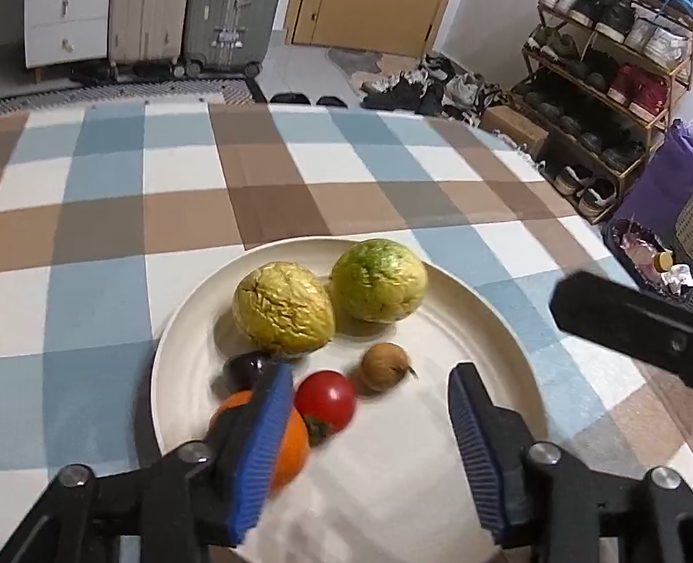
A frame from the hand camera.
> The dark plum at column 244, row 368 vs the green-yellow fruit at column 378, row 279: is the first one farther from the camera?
no
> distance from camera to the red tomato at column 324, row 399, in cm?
about 17.8 centimetres
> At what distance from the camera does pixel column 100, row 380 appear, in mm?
about 184 millimetres
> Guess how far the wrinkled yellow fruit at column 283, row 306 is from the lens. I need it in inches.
about 7.5 inches
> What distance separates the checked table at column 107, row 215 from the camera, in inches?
about 10.2 inches
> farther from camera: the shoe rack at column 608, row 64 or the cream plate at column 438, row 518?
the shoe rack
